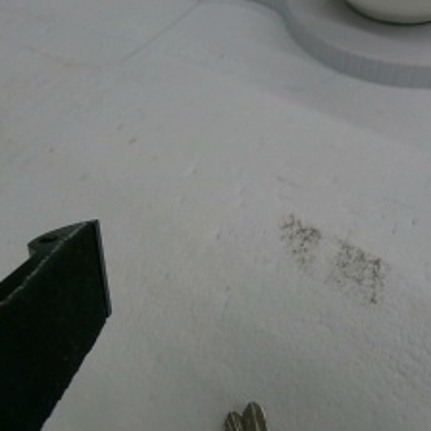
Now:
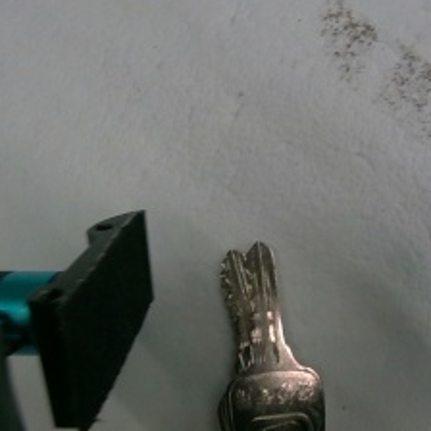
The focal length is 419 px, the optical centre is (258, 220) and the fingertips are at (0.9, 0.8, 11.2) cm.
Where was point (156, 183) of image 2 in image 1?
[168, 364]
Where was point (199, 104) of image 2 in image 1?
[197, 300]
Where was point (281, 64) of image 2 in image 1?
[255, 263]
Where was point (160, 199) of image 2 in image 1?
[172, 377]
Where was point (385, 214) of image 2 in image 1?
[348, 367]
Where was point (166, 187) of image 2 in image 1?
[176, 367]
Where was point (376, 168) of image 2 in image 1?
[335, 331]
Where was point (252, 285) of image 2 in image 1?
out of view
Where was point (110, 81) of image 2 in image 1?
[131, 290]
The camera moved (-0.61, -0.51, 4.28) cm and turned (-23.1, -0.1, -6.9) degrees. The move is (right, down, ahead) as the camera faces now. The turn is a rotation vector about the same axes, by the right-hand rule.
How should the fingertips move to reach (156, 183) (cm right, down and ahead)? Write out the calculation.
Match in image 1: (168, 364)
Lens distortion: small, but the parallax is too slight for a reliable depth
Estimated depth ~ 12.0 cm
Right of the camera = (x - centre x) * depth / focal length = (156 - 258) * 12.0 / 419 = -2.9 cm
Down from the camera = (y - centre y) * depth / focal length = (183 - 220) * 12.0 / 419 = -1.1 cm
From the fingertips = (right, down, depth) - fingertips = (-2.9, -1.1, 12.0) - (0.9, 0.8, 11.2) = (-3.8, -1.9, 0.8) cm
Would the fingertips close on that exact spot? maybe
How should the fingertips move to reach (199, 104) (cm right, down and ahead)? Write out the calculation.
Match in image 1: (197, 300)
Lens distortion: small
With the camera's turn undone = (197, 300) rotated by (23.1, 0.1, 6.9) degrees = (198, 121)
Parallax in y = 121 - 104 = 17 px
Pixels from centre = 121 - 220 = -99 px
Depth = (focal length * move down - pixels from centre * move ahead) / parallax = (419 * (-0.51) - (-99) * 4.28) / 17 = (-213.69 - (-423.72)) / 17 = 210.03 / 17 = 12.4 cm
Right of the camera = (x - centre x) * depth / focal length = (199 - 258) * 12.4 / 419 = -1.7 cm
Down from the camera = (y - centre y) * depth / focal length = (104 - 220) * 12.4 / 419 = -3.4 cm
From the fingertips = (right, down, depth) - fingertips = (-1.7, -3.4, 12.4) - (0.9, 0.8, 11.2) = (-2.6, -4.2, 1.2) cm
Would the fingertips close on that exact spot? no
